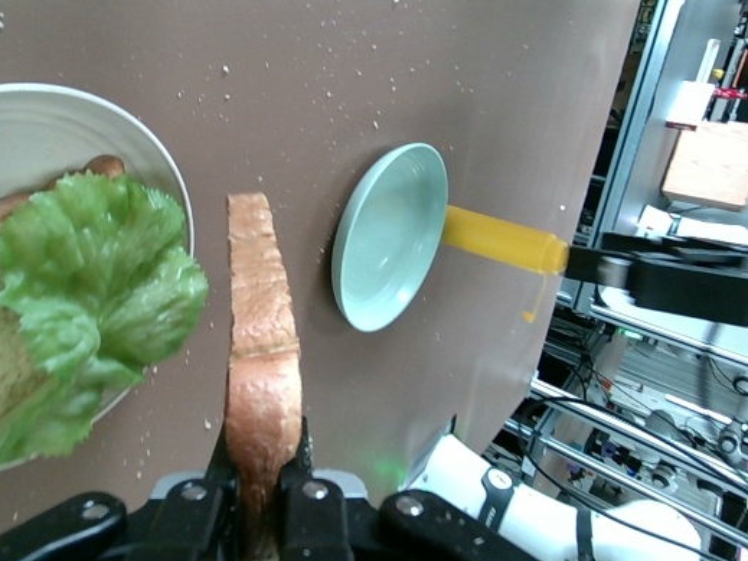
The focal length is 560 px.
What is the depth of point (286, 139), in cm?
42.8
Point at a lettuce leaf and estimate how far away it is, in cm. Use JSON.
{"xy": [104, 287], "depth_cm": 28.4}
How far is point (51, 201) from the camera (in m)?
0.259
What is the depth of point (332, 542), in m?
0.093
